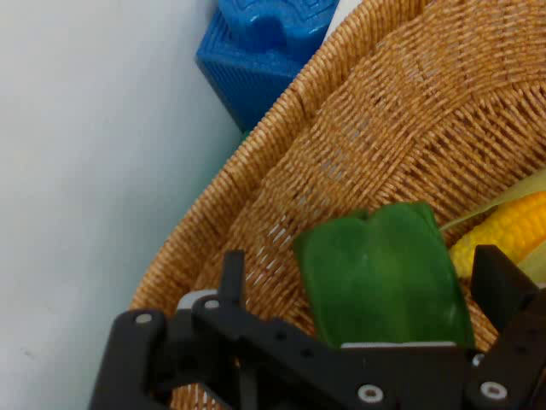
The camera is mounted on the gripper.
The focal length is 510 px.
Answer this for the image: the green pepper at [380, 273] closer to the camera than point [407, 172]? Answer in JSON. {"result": true}
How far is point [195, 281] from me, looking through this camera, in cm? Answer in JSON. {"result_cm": 22.8}
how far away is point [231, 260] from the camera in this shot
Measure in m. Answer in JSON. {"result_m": 0.165}
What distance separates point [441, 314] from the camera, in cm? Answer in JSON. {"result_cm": 19.2}
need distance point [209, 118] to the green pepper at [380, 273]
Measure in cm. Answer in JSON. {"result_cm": 38.4}
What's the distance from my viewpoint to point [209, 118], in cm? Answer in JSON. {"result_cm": 54.5}
